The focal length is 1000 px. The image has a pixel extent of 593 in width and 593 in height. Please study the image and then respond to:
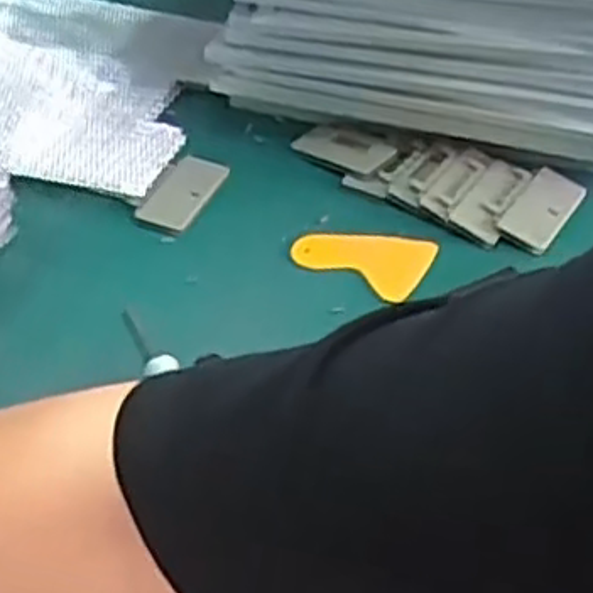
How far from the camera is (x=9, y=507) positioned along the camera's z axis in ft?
1.09

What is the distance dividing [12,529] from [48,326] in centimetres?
40.6

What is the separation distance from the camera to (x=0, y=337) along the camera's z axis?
2.347 ft

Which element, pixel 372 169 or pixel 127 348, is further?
pixel 372 169

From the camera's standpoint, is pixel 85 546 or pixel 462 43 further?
pixel 462 43

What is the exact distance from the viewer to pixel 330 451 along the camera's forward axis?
30.2 cm

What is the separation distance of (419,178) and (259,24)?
17.2 centimetres

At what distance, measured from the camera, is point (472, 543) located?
0.939 ft

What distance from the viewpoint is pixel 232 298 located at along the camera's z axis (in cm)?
72.9

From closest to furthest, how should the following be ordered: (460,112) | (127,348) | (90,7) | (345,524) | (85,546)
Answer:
(345,524) < (85,546) < (127,348) < (460,112) < (90,7)

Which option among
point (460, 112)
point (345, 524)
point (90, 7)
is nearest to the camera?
point (345, 524)

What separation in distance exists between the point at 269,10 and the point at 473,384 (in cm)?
55.4

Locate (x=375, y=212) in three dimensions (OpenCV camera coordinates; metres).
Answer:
(0.063, -0.066, 0.797)

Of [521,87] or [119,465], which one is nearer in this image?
[119,465]

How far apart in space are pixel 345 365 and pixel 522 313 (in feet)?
0.19

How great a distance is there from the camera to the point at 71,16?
1.00 m

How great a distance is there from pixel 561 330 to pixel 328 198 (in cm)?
54.1

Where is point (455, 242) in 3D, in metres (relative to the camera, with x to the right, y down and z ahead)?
(0.121, -0.040, 0.759)

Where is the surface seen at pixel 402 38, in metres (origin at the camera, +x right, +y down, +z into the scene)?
(0.080, -0.192, 0.764)

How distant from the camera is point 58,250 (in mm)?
772

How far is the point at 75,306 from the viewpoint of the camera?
0.74 m

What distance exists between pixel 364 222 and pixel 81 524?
49.2cm

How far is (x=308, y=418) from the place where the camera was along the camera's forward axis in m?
0.31
